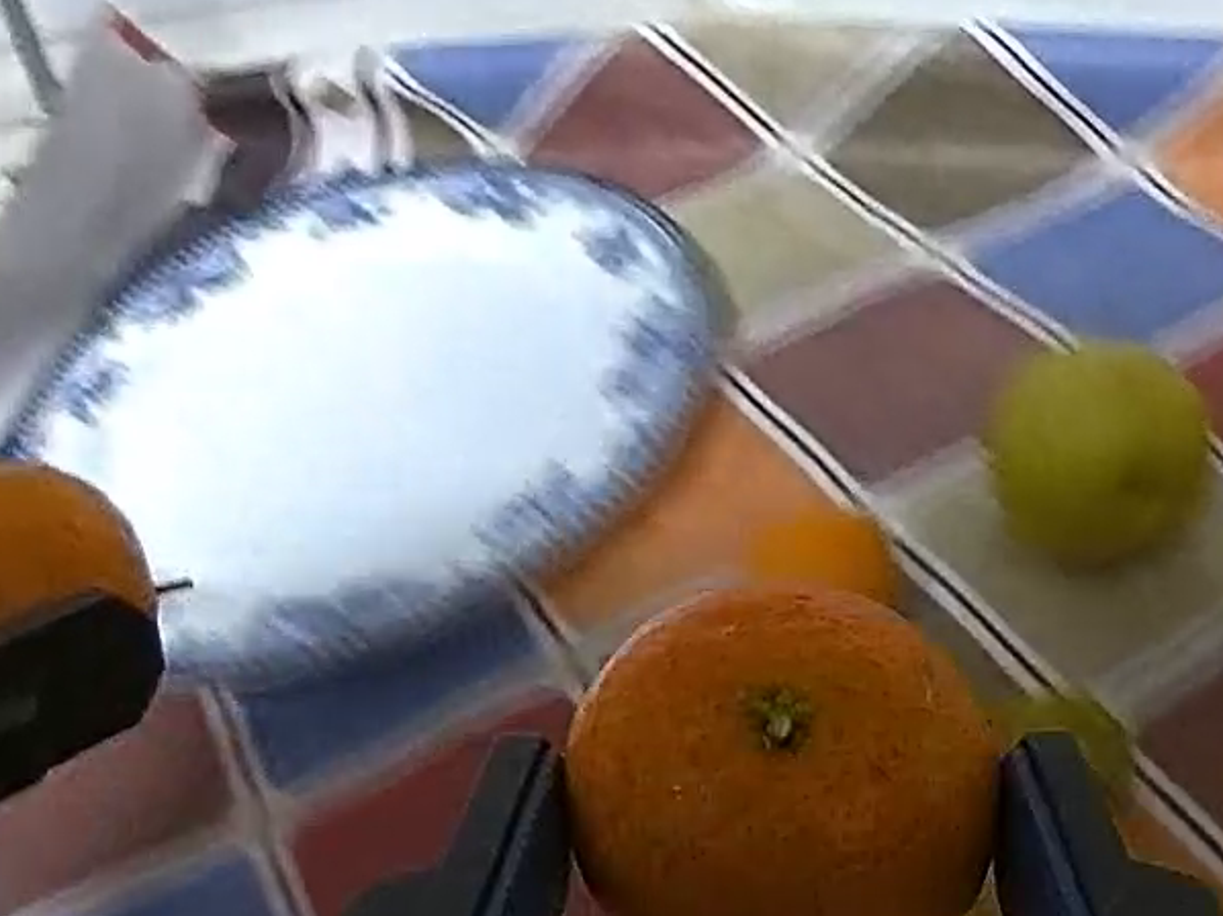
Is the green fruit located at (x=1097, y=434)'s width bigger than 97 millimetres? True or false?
false
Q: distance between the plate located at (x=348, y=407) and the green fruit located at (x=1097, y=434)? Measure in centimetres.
21.0 centimetres
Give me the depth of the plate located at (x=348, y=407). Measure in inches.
13.5 inches
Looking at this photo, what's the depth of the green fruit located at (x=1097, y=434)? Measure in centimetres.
24.8 centimetres
